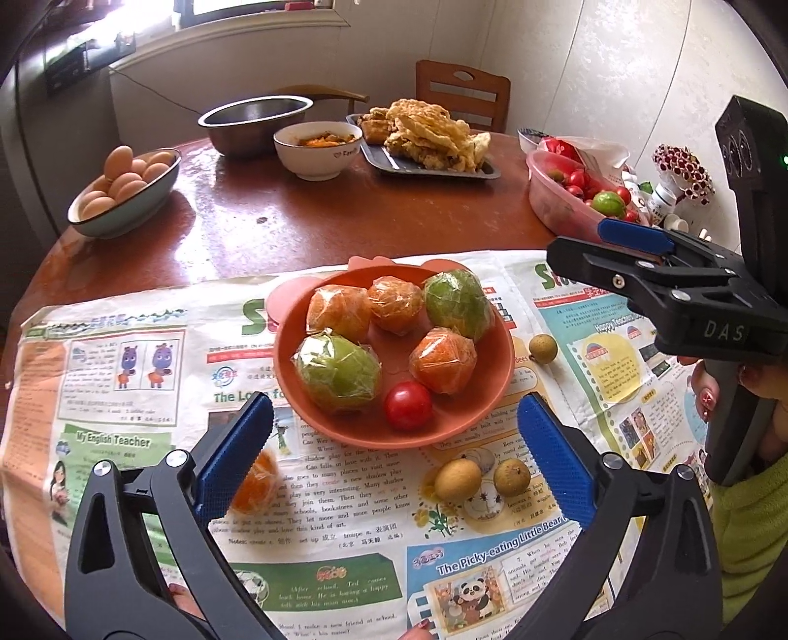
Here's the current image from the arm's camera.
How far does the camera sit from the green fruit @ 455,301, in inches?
7.6 inches

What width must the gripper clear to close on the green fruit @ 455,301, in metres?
0.040 metres

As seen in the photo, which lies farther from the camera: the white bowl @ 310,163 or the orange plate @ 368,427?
the white bowl

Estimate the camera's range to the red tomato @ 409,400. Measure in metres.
0.166 metres

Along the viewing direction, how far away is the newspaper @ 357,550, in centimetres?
13.0 centimetres

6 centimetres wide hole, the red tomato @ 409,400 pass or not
yes

